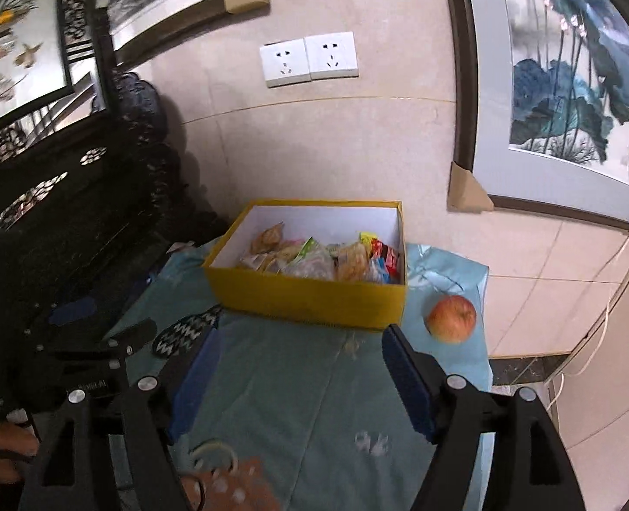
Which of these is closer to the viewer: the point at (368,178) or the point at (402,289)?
The point at (402,289)

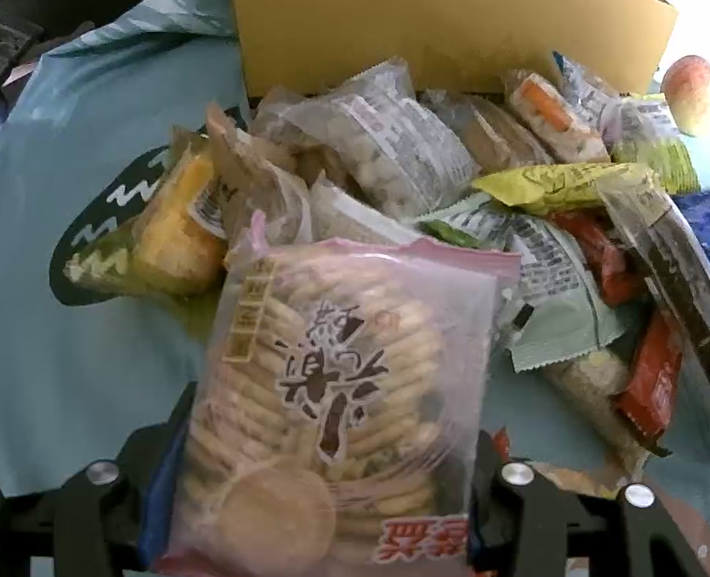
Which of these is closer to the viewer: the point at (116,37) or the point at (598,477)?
The point at (598,477)

